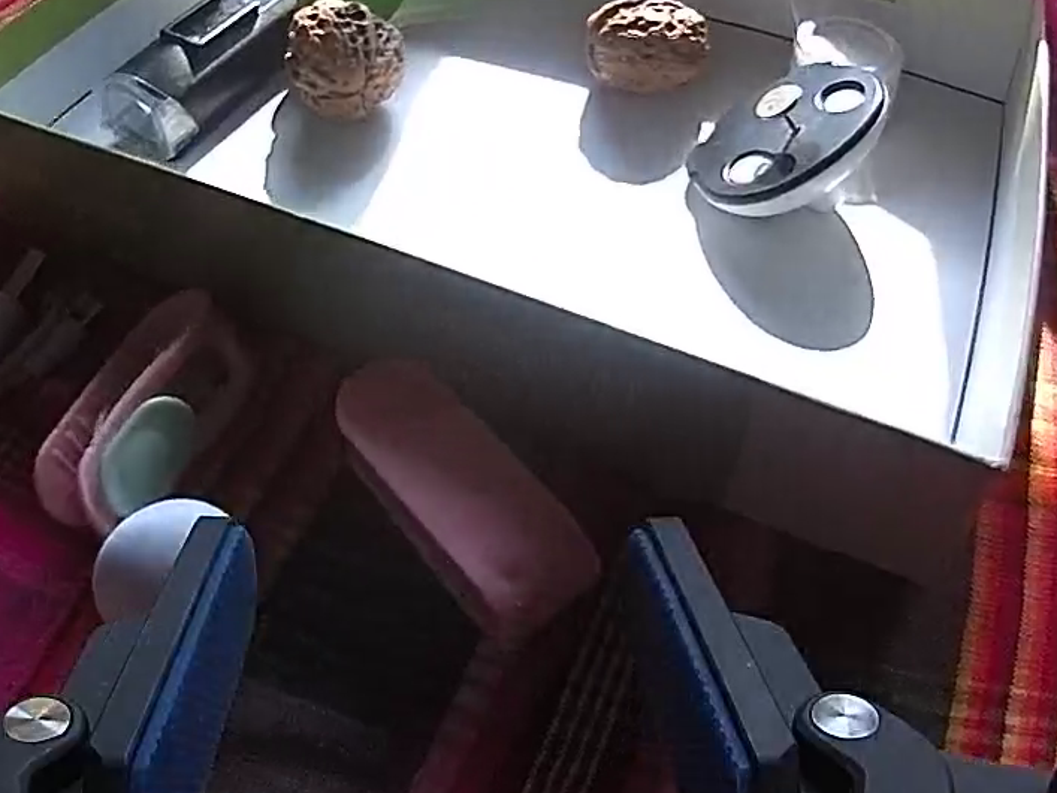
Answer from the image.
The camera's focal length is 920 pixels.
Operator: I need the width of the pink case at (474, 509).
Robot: Roughly 20 mm
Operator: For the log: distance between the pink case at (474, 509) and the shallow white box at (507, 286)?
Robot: Roughly 33 mm
